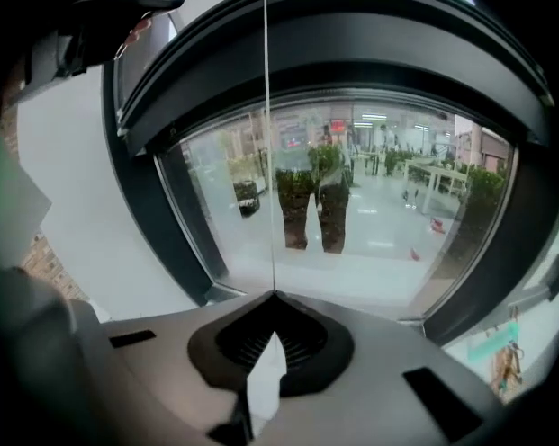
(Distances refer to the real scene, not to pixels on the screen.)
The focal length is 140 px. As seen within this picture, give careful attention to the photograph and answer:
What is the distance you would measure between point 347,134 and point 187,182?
1.588ft

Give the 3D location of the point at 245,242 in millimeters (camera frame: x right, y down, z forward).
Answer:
(-139, 79, 539)

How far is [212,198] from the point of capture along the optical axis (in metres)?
0.461

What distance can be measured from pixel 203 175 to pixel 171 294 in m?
0.460

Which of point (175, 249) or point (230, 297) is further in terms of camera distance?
point (230, 297)

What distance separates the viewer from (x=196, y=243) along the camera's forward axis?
1.553 feet

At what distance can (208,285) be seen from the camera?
1.765 ft

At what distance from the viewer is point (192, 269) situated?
0.466 m

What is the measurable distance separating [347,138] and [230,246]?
561 millimetres

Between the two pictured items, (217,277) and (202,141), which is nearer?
(202,141)

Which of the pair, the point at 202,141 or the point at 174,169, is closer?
the point at 202,141

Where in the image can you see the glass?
(348,218)

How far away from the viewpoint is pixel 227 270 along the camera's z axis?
600 mm

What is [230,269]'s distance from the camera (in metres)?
0.603

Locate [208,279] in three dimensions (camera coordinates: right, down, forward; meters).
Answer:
(-0.316, 0.251, 0.539)

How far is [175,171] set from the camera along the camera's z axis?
35.7cm

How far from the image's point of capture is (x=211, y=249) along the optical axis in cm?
53.5

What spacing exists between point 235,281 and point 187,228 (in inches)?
12.00
